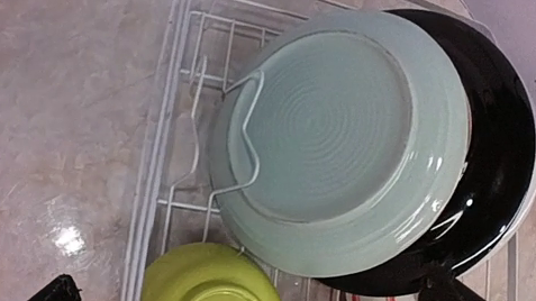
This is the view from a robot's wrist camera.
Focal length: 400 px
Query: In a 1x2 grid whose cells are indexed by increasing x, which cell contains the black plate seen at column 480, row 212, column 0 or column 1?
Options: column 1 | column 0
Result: column 1
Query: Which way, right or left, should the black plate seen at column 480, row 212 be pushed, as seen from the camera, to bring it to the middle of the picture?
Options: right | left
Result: left
